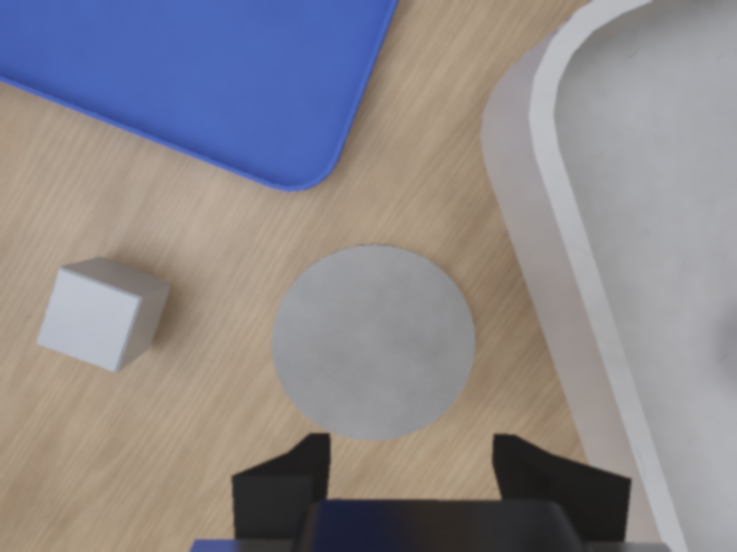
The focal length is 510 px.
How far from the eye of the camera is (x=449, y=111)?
0.225 meters

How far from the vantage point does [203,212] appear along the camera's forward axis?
231 millimetres

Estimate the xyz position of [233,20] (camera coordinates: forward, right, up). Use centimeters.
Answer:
(21.5, -5.7, 10.8)

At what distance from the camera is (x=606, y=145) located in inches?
8.88

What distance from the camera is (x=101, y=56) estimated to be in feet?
0.710

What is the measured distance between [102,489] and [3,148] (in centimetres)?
16.8

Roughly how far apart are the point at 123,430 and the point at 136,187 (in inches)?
4.64

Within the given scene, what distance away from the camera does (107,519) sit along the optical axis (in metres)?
0.256

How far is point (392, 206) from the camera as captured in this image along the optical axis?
232 millimetres

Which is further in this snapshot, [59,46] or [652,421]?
[652,421]

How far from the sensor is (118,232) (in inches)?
9.13

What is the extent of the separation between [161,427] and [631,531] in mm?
221

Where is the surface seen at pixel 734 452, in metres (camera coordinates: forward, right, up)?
(0.251, 0.181, -0.087)

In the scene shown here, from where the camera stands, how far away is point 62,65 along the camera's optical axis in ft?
0.711

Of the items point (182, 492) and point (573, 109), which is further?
point (182, 492)

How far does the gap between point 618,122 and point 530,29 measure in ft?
0.184

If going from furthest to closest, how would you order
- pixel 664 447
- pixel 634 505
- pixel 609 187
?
pixel 664 447, pixel 609 187, pixel 634 505
